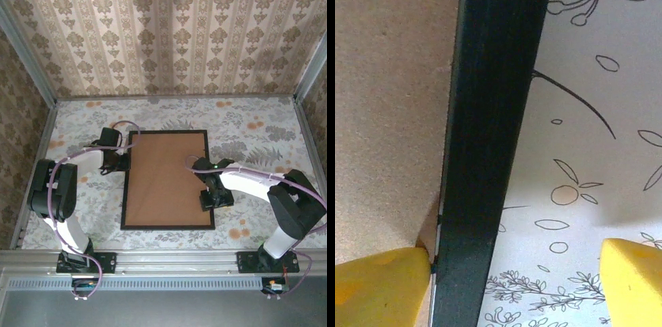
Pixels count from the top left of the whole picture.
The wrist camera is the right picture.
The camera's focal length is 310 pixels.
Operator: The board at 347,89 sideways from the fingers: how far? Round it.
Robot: 4 centimeters left.
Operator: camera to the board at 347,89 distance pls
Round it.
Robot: 8 centimeters.
